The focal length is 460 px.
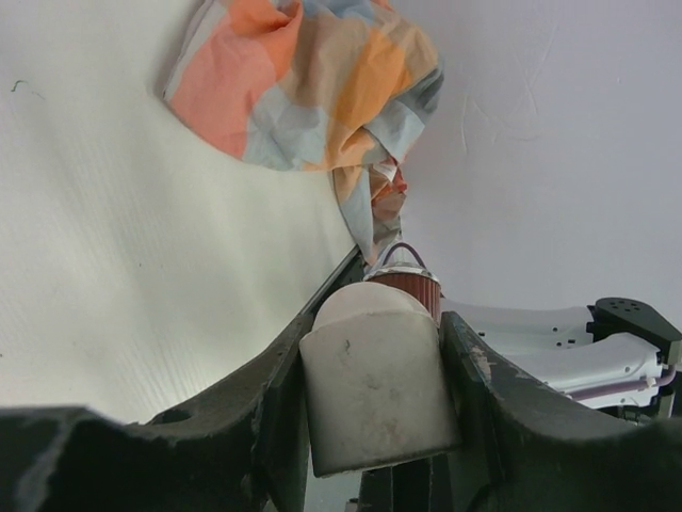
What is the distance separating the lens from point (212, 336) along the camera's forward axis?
440 millimetres

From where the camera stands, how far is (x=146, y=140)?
35.9cm

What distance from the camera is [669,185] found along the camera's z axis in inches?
26.41

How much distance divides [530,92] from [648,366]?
0.452 meters

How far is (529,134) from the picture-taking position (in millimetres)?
720

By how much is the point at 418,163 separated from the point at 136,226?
1.862 feet

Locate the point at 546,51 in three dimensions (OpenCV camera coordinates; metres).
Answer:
(0.303, -0.302, 0.652)

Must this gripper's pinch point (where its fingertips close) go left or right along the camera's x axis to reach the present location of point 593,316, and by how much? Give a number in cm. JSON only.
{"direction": "right", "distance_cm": 27.8}

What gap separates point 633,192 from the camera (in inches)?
27.51

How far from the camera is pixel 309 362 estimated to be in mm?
111

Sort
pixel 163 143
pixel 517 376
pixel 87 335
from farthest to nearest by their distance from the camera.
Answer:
1. pixel 163 143
2. pixel 87 335
3. pixel 517 376

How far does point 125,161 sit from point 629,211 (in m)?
0.731

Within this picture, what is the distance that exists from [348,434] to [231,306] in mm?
372

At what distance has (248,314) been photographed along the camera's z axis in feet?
1.607

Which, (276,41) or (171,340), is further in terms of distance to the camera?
(276,41)

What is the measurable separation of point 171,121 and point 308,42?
0.179 m

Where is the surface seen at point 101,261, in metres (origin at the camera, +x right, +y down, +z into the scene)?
(-0.164, 0.004, 0.333)

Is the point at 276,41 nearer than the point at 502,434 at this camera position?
No

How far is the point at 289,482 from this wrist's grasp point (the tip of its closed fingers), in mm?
68

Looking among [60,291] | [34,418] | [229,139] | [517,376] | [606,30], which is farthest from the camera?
[606,30]

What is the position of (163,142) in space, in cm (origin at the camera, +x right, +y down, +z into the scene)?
(-13.7, -8.9, 37.3)

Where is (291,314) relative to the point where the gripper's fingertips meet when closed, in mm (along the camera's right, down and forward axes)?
(-71, 51, 415)

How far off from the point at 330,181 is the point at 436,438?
1.781ft

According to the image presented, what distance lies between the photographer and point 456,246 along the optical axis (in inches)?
34.58

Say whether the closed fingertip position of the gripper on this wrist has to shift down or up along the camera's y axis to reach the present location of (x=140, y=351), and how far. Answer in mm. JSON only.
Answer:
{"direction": "down", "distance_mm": 54}

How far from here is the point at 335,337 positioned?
0.368 ft
